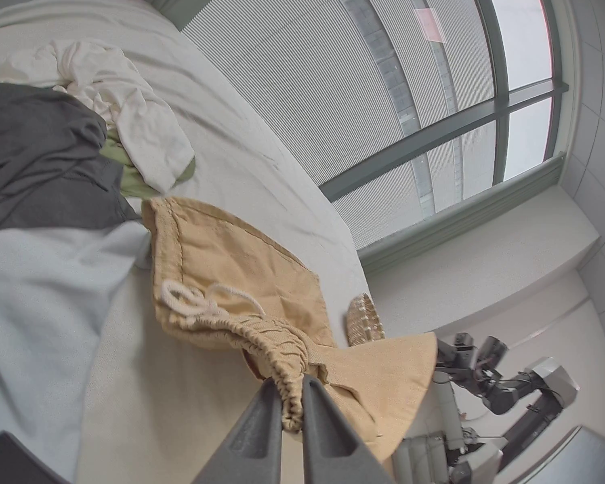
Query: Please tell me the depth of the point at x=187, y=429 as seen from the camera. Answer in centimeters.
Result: It's about 13.5 centimeters away.
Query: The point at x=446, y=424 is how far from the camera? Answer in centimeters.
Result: Estimated at 143.5 centimeters.
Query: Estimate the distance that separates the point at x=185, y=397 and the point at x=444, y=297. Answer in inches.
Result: Best guess: 85.8 inches.
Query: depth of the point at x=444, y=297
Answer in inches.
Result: That's 68.1 inches.
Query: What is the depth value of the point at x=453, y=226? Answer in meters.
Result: Approximately 1.756 meters.
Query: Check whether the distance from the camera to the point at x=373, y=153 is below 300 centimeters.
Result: yes
